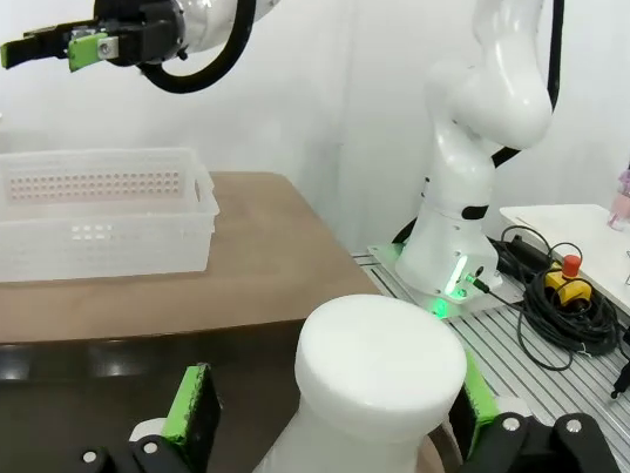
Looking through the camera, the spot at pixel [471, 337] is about 26.0 in away.
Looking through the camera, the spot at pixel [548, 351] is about 25.8 in away.
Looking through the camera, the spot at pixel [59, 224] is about 13.2 in away.
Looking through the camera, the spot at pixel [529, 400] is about 21.2 in away.
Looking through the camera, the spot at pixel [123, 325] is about 13.4 in away.
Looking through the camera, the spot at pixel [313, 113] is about 60.6 in away.
